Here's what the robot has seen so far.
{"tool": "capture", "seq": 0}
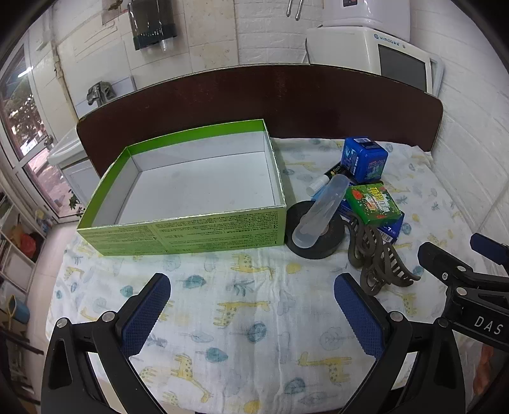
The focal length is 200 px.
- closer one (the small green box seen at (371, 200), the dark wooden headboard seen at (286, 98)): the small green box
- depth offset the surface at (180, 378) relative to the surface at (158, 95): -12.7 centimeters
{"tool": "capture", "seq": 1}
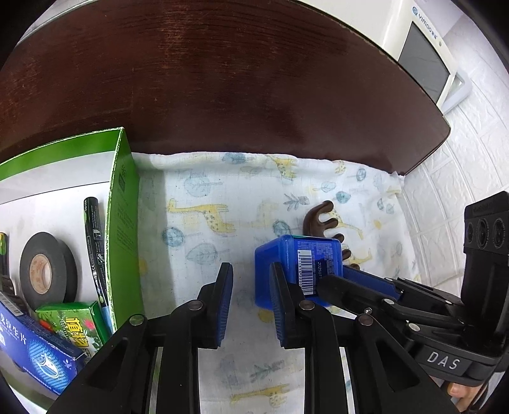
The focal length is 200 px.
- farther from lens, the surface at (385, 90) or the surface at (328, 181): the surface at (328, 181)
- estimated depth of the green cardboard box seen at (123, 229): 10.7 centimeters
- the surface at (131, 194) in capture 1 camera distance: 13.3 centimeters
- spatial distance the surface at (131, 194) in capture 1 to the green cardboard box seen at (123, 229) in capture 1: 3.9 centimeters
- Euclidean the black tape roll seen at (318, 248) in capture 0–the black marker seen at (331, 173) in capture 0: 14.2 centimeters
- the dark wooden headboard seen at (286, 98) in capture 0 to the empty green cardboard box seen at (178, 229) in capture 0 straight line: 26.7 centimeters
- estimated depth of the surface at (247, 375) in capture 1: 13.0 centimeters
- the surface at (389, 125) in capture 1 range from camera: 16.8 centimeters
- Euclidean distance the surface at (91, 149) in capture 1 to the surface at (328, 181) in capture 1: 25.5 centimeters
